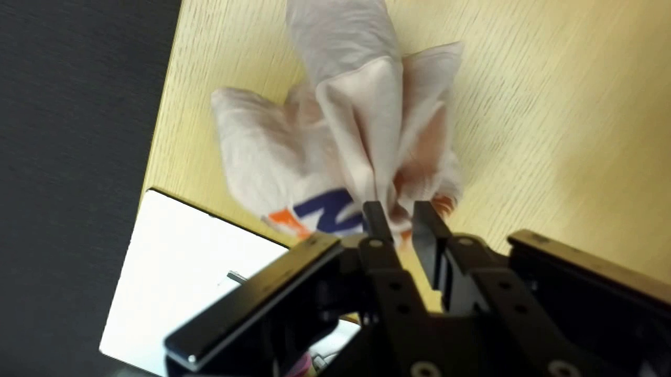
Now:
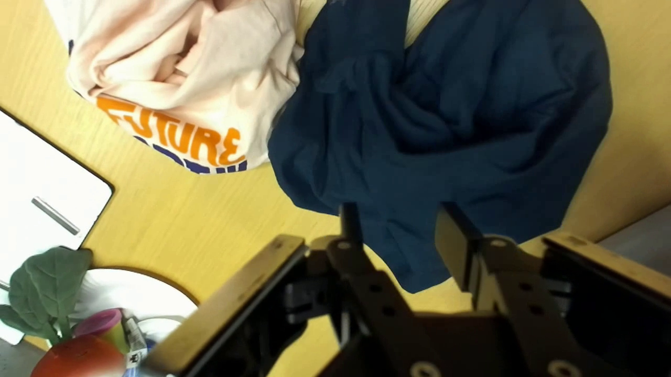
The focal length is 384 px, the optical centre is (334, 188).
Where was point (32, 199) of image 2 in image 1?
[228, 274]
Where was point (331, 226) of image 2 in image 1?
hidden
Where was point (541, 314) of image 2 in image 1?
on the gripper
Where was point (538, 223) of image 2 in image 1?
out of view
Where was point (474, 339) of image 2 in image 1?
on the gripper
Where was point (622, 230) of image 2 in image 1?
out of view
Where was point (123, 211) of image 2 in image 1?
hidden
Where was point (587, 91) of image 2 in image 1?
out of view
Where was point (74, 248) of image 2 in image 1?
hidden
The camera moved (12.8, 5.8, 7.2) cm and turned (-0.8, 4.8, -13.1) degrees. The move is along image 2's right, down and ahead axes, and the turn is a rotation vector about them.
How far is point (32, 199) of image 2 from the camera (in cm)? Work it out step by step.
Same point in image 1: (228, 274)
Lens distortion: small
With the camera's turn undone = (228, 274) rotated by (0.8, -4.8, 13.1) degrees = (176, 240)
Parallax in x = 176 - 32 = 144 px
Pixels from centre = 176 - 334 = -158 px
Depth = (focal length · move right - pixels from centre · move ahead) / parallax = (384 · 12.8 - (-158) · 7.2) / 144 = (4915.2 - (-1137.6)) / 144 = 6052.8 / 144 = 42.0 cm
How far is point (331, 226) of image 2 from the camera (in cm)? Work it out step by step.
Same point in image 1: hidden, so can't triangulate
Estimated depth ≈ 41.8 cm
